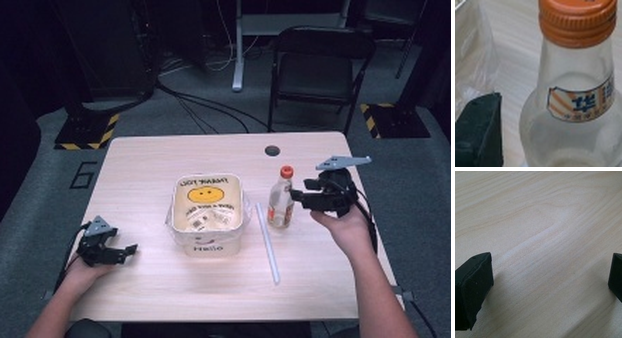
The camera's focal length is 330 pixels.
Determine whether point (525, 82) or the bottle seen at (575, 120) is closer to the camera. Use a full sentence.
Looking at point (525, 82) and the bottle seen at (575, 120), what sits nearer the lens is the bottle seen at (575, 120).
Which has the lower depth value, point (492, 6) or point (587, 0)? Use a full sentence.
Comparing how far point (492, 6) and point (587, 0) are from the camera, the nearer is point (587, 0).
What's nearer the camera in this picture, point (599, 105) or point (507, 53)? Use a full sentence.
When point (599, 105) and point (507, 53) are compared by distance to the camera, the closer is point (599, 105).
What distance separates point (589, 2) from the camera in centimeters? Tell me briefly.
The range from the camera to point (589, 2) is 11.0cm.
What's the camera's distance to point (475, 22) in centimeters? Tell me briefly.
The depth at point (475, 22) is 23.6cm.
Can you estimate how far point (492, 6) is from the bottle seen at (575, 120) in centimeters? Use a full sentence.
The segment joining the bottle seen at (575, 120) and point (492, 6) has a length of 32.5cm.
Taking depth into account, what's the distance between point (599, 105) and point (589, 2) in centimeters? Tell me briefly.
Straight-line distance, point (599, 105) to point (589, 2): 5.2cm.
